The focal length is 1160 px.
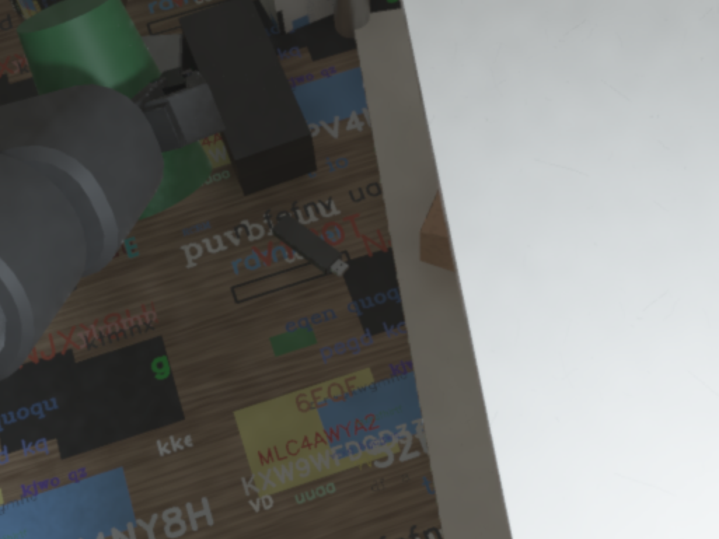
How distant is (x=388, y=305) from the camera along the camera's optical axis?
1.974 ft

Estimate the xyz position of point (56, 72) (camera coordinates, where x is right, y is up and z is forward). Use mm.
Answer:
(-129, 85, 493)

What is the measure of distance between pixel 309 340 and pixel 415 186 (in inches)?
4.10

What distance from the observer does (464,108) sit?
32.5 centimetres

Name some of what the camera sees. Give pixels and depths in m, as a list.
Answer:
- plug (310, 245): 0.613 m
- block (250, 94): 0.627 m

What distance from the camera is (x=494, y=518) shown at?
1.766 ft

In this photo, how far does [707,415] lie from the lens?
27.9 cm

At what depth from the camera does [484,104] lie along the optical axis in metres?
0.325

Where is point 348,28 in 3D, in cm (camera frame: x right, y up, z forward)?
(-0.7, 14.1, 68.0)

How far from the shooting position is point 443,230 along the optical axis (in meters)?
0.576

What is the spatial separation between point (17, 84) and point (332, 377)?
270 millimetres

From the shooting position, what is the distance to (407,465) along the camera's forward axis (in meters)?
0.560

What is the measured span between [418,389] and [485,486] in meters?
0.058

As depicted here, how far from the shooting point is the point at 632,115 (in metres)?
0.321
